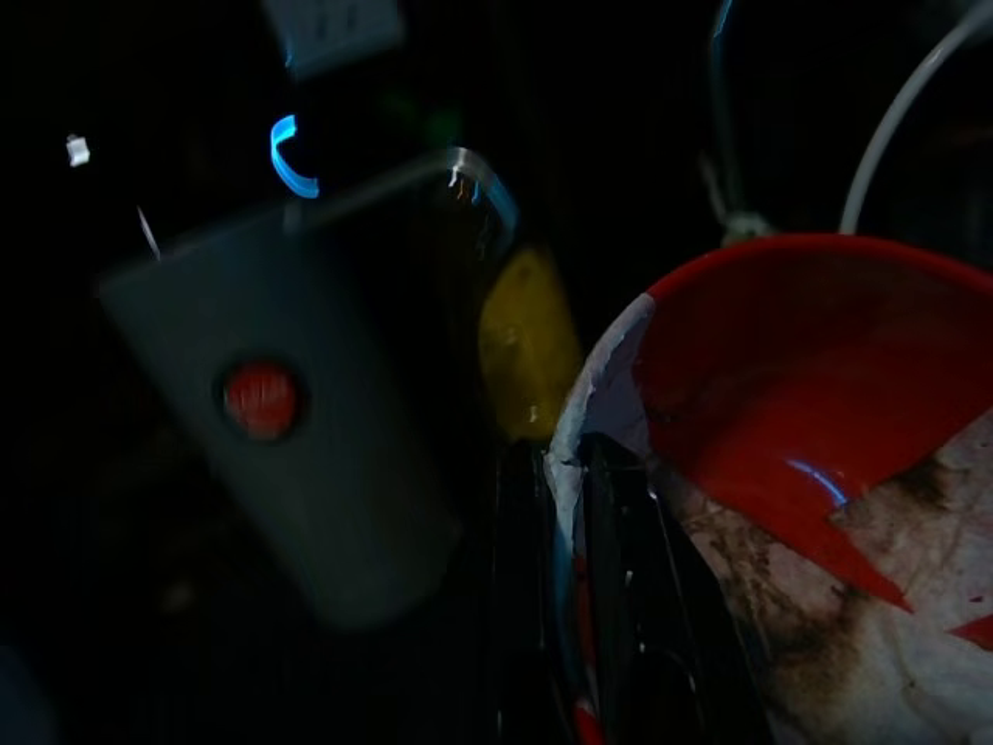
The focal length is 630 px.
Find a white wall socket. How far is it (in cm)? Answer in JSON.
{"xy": [326, 34], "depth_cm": 39.8}
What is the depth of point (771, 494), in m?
0.14
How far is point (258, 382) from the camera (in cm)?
30.4
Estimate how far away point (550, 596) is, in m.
0.07
